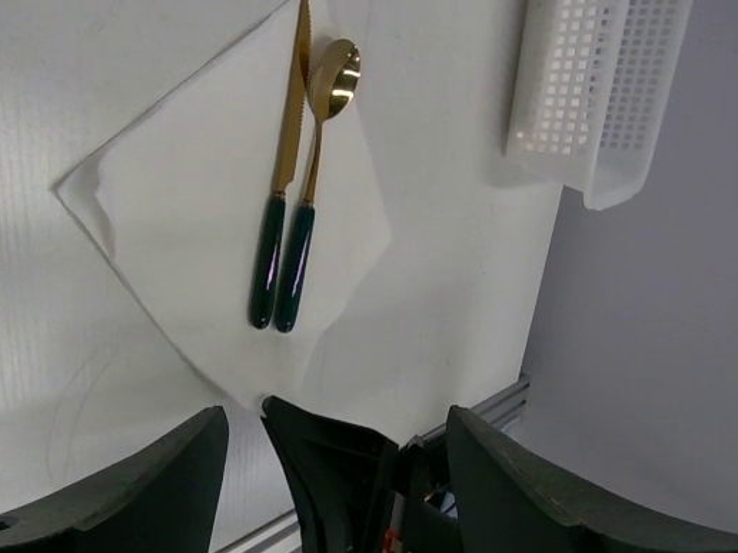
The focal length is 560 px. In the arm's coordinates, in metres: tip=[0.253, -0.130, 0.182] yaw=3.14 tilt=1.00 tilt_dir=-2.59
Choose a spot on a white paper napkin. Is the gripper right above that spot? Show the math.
White paper napkin: pixel (170, 199)
Going straight down, the gripper lands at: (27, 293)
Error right in the image ≈ 0.079 m
Error up in the image ≈ 0.029 m
Image right, in the arm's axes = (cos(yaw), sin(yaw)) = (cos(3.14), sin(3.14)) = (-1.000, 0.002)
Image up, in the arm's axes = (-sin(yaw), cos(yaw)) = (-0.002, -1.000)
Move = error right × image right + error up × image up = 0.079 × (-1.000, 0.002) + 0.029 × (-0.002, -1.000) = (-0.079, -0.029) m
New position = tip + move = (0.253, -0.130) + (-0.079, -0.029) = (0.174, -0.159) m
Distance to move = √((-0.079)² + (-0.029)²) = 0.084 m
Lined up (within 0.02 m)? 0.084 ≥ 0.02, so no
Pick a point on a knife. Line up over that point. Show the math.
Knife: pixel (272, 229)
Going straight down, the gripper lands at: (27, 293)
Error right in the image ≈ 0.148 m
Error up in the image ≈ 0.002 m
Image right, in the arm's axes = (cos(yaw), sin(yaw)) = (cos(3.14), sin(3.14)) = (-1.000, 0.002)
Image up, in the arm's axes = (-sin(yaw), cos(yaw)) = (-0.002, -1.000)
Move = error right × image right + error up × image up = 0.148 × (-1.000, 0.002) + 0.002 × (-0.002, -1.000) = (-0.148, -0.002) m
New position = tip + move = (0.253, -0.130) + (-0.148, -0.002) = (0.105, -0.132) m
Distance to move = √((-0.148)² + (-0.002)²) = 0.148 m
Lined up before the move (within 0.02 m)? 0.148 ≥ 0.02, so no
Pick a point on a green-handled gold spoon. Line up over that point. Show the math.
Green-handled gold spoon: pixel (332, 85)
Going straight down, the gripper lands at: (27, 293)
Error right in the image ≈ 0.191 m
Error up in the image ≈ 0.083 m
Image right, in the arm's axes = (cos(yaw), sin(yaw)) = (cos(3.14), sin(3.14)) = (-1.000, 0.002)
Image up, in the arm's axes = (-sin(yaw), cos(yaw)) = (-0.002, -1.000)
Move = error right × image right + error up × image up = 0.191 × (-1.000, 0.002) + 0.083 × (-0.002, -1.000) = (-0.191, -0.083) m
New position = tip + move = (0.253, -0.130) + (-0.191, -0.083) = (0.062, -0.213) m
Distance to move = √((-0.191)² + (-0.083)²) = 0.208 m
Lined up before the move (within 0.02 m)? 0.208 ≥ 0.02, so no
